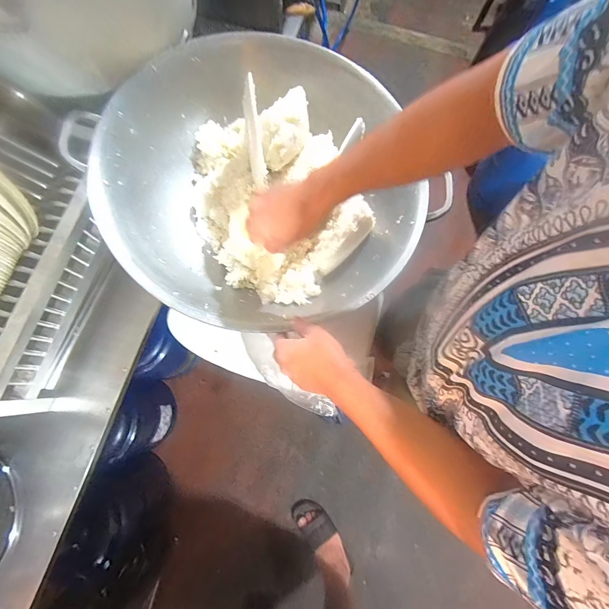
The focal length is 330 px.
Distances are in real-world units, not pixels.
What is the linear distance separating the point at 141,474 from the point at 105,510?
0.550 ft

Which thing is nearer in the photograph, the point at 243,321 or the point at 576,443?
the point at 576,443

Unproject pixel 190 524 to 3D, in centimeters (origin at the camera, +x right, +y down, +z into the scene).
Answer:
(-41.7, 80.2, 120.1)

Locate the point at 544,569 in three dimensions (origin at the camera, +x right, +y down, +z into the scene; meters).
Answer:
(0.184, 0.203, 0.252)

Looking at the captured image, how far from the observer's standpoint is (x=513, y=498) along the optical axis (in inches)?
11.72

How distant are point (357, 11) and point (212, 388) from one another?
192.7 centimetres

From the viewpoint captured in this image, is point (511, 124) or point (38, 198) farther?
point (38, 198)

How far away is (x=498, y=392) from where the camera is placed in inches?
11.06

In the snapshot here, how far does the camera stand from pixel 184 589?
41.28 inches

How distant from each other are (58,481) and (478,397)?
90.0 centimetres

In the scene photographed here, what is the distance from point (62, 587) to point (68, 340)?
2.050 ft

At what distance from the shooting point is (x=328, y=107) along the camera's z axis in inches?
27.71

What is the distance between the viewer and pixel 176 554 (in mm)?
1099

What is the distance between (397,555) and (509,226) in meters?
1.304

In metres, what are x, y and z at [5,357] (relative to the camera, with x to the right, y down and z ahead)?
(-0.470, 0.083, 0.517)

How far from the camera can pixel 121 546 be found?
91.8 cm

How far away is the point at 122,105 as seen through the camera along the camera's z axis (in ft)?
1.875

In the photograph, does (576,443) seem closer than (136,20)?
Yes

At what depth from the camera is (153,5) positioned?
602 mm

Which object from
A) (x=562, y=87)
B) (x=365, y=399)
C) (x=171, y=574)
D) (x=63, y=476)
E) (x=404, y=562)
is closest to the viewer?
(x=562, y=87)

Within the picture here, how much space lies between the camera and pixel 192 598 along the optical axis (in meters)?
1.049

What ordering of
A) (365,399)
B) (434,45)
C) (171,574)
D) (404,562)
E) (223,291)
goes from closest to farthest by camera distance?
(365,399) → (223,291) → (171,574) → (404,562) → (434,45)

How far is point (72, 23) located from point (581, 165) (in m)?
0.776
